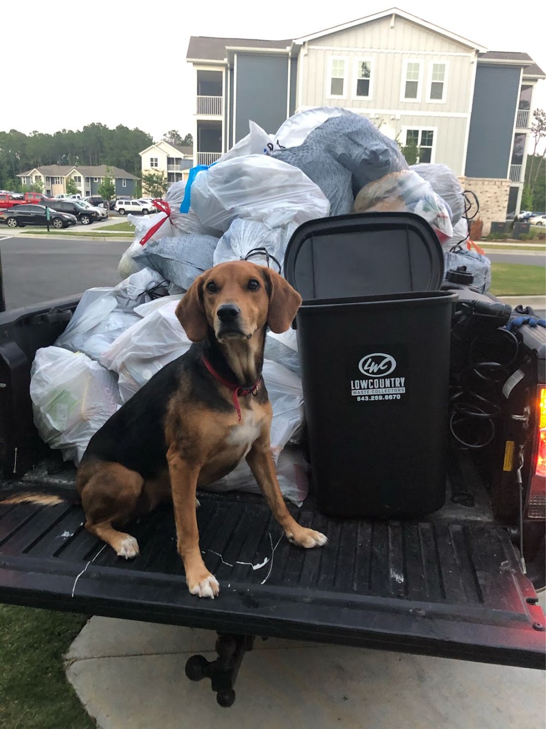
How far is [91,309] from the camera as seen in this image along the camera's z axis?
10.4ft

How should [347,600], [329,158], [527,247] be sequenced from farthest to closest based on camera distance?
[527,247]
[329,158]
[347,600]

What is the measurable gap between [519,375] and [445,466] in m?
0.45

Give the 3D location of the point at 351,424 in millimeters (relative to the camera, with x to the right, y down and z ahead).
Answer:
(287, 219, 2129)

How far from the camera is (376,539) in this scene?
6.79ft

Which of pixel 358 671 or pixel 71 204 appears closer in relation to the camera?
pixel 358 671

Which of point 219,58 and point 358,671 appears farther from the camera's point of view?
point 219,58

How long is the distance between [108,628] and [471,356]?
6.50 feet

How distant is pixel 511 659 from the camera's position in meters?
1.55

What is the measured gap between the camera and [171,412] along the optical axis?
2129 mm

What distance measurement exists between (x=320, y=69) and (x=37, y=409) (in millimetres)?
27701

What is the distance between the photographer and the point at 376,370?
2072 mm

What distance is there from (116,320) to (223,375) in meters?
1.29

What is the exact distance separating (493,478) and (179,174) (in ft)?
234

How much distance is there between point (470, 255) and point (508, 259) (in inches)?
651

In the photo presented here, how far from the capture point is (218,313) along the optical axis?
189 centimetres

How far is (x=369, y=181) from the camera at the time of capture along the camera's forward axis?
357 centimetres

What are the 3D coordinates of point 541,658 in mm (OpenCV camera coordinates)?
(705, 770, 1528)

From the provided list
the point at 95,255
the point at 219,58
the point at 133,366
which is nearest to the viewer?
the point at 133,366

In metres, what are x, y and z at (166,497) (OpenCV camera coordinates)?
(-0.43, 0.54, 2.36)

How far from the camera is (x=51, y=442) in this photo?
8.50 feet

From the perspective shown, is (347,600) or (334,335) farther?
(334,335)

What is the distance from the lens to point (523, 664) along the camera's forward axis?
1.56 metres
